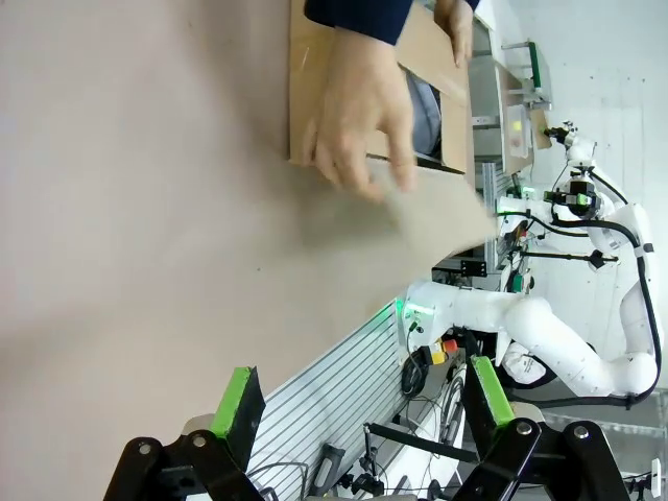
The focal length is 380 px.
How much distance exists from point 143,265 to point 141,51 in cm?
19.4

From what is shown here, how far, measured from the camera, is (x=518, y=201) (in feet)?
5.957

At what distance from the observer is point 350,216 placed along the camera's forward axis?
1.814ft

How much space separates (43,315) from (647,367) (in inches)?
40.03

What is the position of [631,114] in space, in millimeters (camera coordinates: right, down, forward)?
(2619, -1247, 2413)

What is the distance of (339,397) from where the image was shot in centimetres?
82.2

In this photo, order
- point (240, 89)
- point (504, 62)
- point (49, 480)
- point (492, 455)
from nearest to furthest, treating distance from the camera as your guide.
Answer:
point (492, 455) < point (49, 480) < point (240, 89) < point (504, 62)

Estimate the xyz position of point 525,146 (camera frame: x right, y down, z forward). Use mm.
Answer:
(1247, -713, 2180)

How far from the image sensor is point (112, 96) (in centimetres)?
26.2

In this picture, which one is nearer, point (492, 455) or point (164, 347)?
point (492, 455)

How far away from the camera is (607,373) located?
2.186ft

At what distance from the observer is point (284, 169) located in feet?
1.430

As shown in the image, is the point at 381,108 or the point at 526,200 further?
the point at 526,200

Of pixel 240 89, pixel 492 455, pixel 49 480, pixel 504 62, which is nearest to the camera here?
pixel 492 455

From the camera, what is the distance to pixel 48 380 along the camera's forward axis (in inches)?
9.35

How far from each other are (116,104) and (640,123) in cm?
372.5

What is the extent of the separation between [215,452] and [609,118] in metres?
3.715

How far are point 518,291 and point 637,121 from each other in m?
2.179

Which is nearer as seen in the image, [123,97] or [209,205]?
[123,97]

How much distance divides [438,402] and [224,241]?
1.057 metres

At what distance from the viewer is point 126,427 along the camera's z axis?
0.978 feet

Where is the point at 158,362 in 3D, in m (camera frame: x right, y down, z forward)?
(-0.168, 0.102, 0.326)

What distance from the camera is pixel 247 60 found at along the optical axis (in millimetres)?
370
